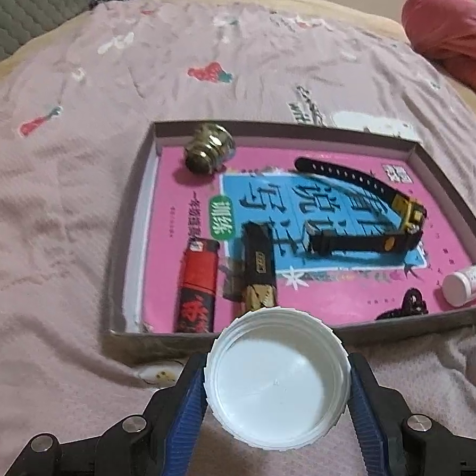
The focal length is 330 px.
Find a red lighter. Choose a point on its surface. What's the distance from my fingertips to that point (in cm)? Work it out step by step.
Where the fingertips would meet: at (279, 360), depth ≈ 13.1 cm
Red lighter: at (197, 291), depth ≈ 19.9 cm
Forward = object depth - fingertip depth = 19.9 - 13.1 = 6.8 cm
Right of the fingertips ≈ -5.1 cm
Down from the fingertips ≈ -2.4 cm
Distance = sqrt(forward^2 + right^2 + down^2) = sqrt(6.8^2 + (-5.1)^2 + (-2.4)^2) = 8.8 cm
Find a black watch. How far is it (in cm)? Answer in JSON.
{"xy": [365, 243], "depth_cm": 24.1}
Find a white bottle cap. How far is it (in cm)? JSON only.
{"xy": [278, 379], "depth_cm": 10.5}
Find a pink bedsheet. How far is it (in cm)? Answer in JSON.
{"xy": [20, 241], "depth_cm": 20.6}
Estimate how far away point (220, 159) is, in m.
0.268
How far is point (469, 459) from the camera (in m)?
0.061
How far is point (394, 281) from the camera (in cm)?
24.8
